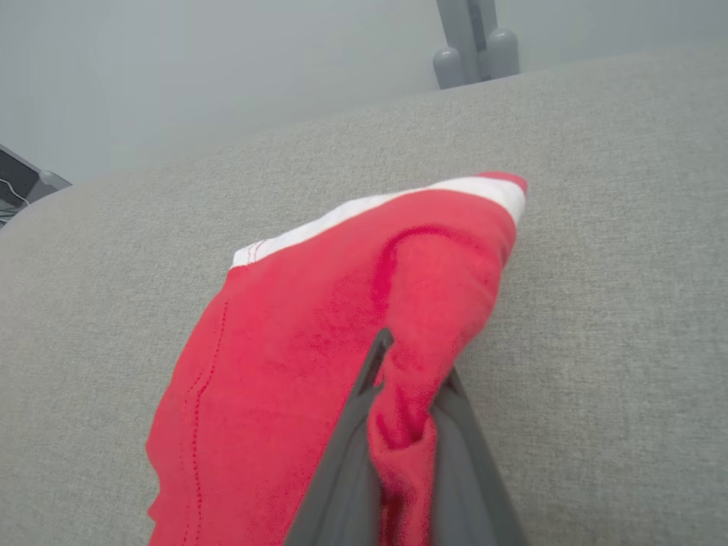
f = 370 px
**Along the viewing direction, how far away is point [475, 97]? (Unit: metres) Answer in JSON.**
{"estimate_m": 0.272}

**Tell me how far into the scene point [138, 256] sits, measured from the camera. (Unit: metres) Answer in JSON.**
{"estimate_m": 0.319}

**Quick one: depth of point [59, 133]? (Unit: metres) Answer in JSON.**
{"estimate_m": 0.800}

**Based on this photo, what's the distance between point [586, 105] and point [138, 256]? (Unit: metres) Answer in JSON.**
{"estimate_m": 0.350}

**Hey, which is nearer the camera, point [545, 139] or point [219, 22]? Answer in JSON.**
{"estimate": "point [545, 139]"}

**What's nearer the camera in this picture, point [586, 105] or point [572, 254]? Answer in JSON.**
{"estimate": "point [572, 254]"}

**Please compute the straight-line distance between point [545, 139] and point [59, 133]. (Unit: metres) Answer in JSON.**
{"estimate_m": 0.958}

